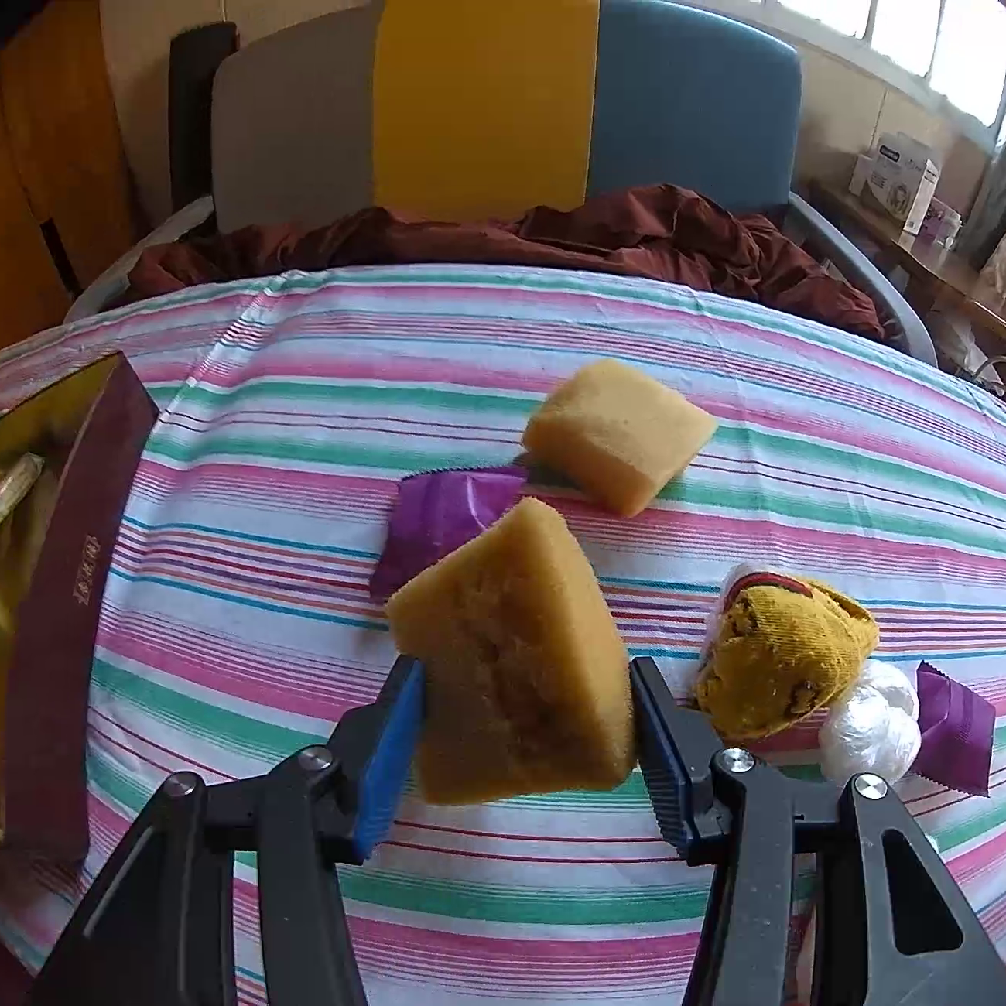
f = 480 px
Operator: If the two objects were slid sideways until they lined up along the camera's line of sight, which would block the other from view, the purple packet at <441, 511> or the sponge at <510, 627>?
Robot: the sponge
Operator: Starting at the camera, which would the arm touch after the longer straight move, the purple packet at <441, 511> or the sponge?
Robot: the purple packet
